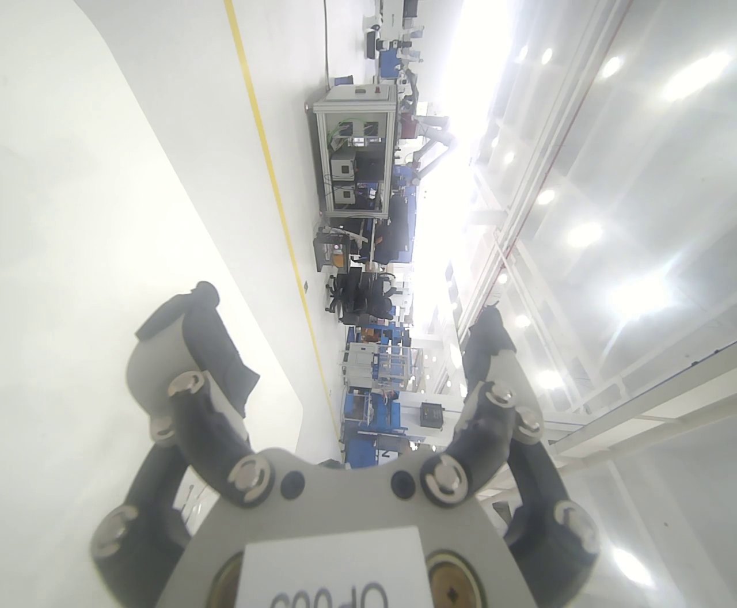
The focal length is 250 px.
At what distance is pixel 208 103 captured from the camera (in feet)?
4.314

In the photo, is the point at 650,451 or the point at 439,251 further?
the point at 439,251

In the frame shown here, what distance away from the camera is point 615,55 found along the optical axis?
4.151 metres

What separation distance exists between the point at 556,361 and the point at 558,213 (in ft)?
9.658

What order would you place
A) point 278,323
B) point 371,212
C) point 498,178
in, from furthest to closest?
point 498,178
point 371,212
point 278,323

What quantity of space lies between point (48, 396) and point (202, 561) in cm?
25.7

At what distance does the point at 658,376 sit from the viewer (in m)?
3.682

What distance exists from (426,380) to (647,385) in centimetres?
382.7

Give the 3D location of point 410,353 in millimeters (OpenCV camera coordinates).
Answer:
(1357, 1233, 6167)

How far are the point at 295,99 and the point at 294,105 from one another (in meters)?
0.065

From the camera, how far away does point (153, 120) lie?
1.030 m

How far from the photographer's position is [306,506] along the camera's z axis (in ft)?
0.185

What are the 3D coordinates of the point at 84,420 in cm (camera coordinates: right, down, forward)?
(-23.8, 10.5, 22.7)

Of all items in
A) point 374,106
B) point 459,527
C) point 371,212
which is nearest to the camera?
point 459,527

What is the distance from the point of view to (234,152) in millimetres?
1557

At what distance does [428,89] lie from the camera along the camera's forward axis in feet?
15.732

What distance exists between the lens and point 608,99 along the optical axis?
13.851 ft

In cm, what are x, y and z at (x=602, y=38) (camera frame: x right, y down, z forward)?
(398.4, -423.2, 412.6)

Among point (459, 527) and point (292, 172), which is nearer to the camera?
point (459, 527)

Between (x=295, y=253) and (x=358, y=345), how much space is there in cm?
362.5

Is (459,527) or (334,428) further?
(334,428)

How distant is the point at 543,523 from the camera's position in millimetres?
63

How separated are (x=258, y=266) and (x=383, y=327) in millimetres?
4675
